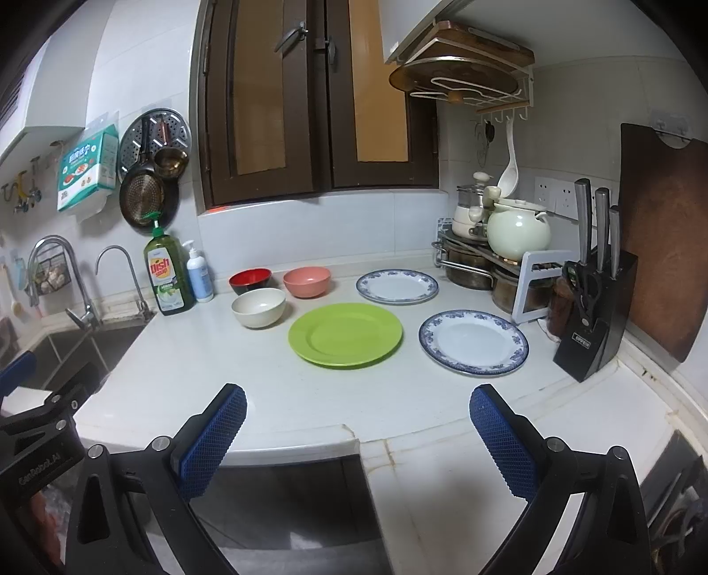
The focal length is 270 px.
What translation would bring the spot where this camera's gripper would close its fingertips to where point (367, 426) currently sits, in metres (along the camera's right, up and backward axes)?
(0.010, -0.120, -0.195)

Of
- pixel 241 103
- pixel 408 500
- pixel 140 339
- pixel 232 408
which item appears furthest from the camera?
pixel 241 103

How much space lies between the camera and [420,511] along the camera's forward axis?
0.696 ft

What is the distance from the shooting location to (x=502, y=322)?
19.93 inches

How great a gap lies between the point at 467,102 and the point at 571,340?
618 mm

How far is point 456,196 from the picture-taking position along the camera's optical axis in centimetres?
75.6

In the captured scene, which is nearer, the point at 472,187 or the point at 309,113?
the point at 309,113

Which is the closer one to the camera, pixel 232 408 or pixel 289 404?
pixel 232 408

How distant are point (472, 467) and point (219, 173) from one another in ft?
2.84

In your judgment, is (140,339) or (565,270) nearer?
(565,270)

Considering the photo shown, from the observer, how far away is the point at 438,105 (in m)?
0.66

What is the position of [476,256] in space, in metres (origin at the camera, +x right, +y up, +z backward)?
(0.300, 0.120, -0.641)

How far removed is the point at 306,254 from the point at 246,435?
54.4cm

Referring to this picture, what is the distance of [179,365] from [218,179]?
0.53m

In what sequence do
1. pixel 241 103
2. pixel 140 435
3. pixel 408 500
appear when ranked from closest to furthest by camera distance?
pixel 408 500
pixel 140 435
pixel 241 103

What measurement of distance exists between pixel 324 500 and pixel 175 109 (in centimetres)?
96.8

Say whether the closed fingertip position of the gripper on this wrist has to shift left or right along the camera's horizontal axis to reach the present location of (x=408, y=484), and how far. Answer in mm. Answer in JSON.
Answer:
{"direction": "right", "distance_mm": 53}

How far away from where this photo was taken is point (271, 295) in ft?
1.99

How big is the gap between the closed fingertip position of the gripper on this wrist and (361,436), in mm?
221

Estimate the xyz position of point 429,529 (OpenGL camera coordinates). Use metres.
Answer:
(0.070, -0.221, -0.192)

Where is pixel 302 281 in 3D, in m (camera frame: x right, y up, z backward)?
(-0.150, 0.059, -0.715)

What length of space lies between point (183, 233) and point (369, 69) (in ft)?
2.41

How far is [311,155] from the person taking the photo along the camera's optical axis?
1.986 feet

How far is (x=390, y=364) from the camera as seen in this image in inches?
17.10

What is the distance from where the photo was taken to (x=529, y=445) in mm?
64

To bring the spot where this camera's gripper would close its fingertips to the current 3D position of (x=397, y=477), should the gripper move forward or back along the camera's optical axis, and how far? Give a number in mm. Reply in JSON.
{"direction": "forward", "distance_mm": 124}

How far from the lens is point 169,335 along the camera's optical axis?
1.740ft
